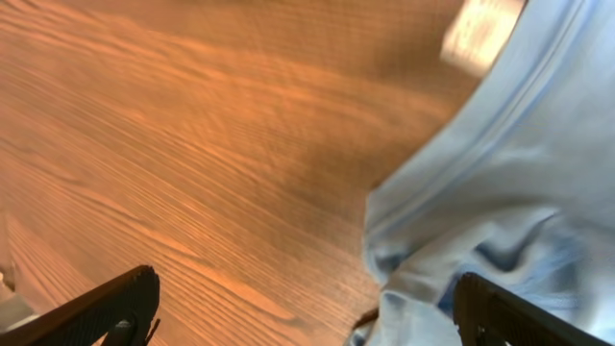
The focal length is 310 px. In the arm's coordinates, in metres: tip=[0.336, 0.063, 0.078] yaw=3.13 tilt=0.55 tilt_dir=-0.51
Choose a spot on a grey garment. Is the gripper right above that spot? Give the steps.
Grey garment: at (494, 208)
Where the gripper would land: (382, 208)
Offset right in the image ≈ 0.052 m
Offset up in the image ≈ 0.009 m
Image right, in the arm's axes = (cos(yaw), sin(yaw)) = (cos(3.13), sin(3.13)) = (-1.000, 0.012)
Image up, in the arm's axes = (-sin(yaw), cos(yaw)) = (-0.012, -1.000)
Move = offset right × image right + offset up × image up = 0.052 × (-1.000, 0.012) + 0.009 × (-0.012, -1.000) = (-0.052, -0.008) m
New position = tip + move = (0.336, 0.063) + (-0.052, -0.008) = (0.284, 0.055) m
Length of the move = √((-0.052)² + (-0.008)²) = 0.053 m
Lined up (within 0.02 m)? 0.053 ≥ 0.02, so no
